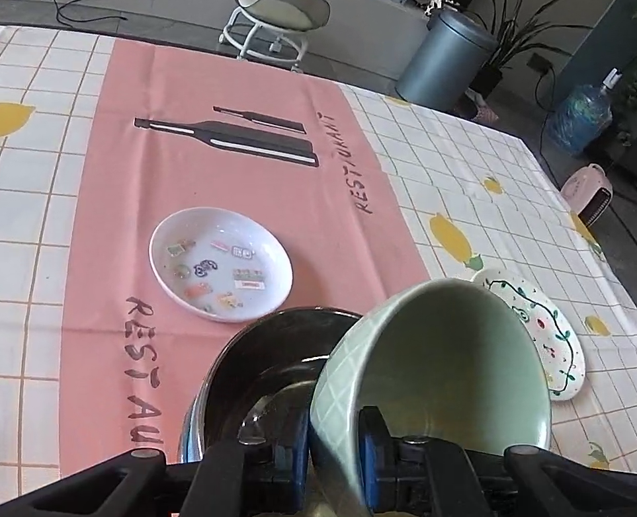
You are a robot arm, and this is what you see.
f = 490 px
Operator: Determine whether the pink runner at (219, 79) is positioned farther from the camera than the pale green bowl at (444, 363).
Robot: Yes.
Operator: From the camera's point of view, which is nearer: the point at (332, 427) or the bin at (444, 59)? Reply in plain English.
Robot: In the depth comparison of the point at (332, 427) and the bin at (444, 59), the closer one is the point at (332, 427).
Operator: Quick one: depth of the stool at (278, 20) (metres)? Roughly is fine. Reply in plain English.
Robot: Judging by eye, the stool at (278, 20) is 1.40 m from the camera.
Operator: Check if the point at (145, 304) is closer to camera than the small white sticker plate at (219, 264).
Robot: Yes.
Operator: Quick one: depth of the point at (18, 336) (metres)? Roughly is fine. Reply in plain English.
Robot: The distance between the lens and the point at (18, 336) is 0.24 m.
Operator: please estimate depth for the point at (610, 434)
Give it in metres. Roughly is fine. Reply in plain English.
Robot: Judging by eye, the point at (610, 434) is 0.40 m from the camera.
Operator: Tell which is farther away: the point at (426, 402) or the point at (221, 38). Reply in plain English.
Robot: Ranking the point at (426, 402) and the point at (221, 38) by depth, the farther comes out as the point at (221, 38).
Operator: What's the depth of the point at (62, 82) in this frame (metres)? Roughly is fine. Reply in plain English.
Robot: The point at (62, 82) has a depth from the camera of 0.40 m.
